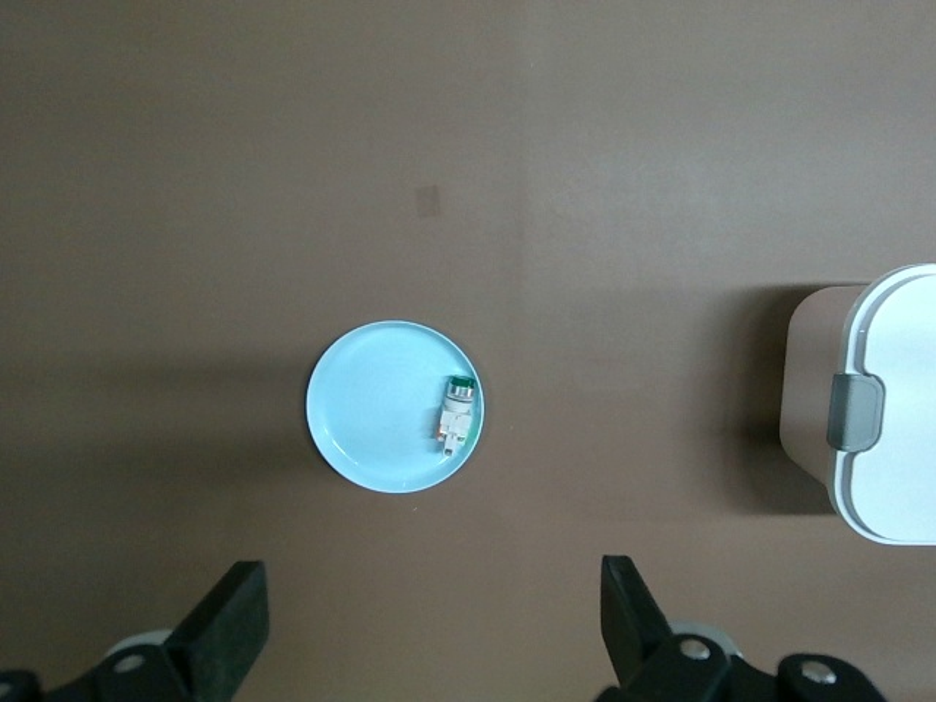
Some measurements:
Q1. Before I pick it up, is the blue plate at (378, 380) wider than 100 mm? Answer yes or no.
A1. Yes

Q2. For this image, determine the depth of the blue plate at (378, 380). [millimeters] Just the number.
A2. 599

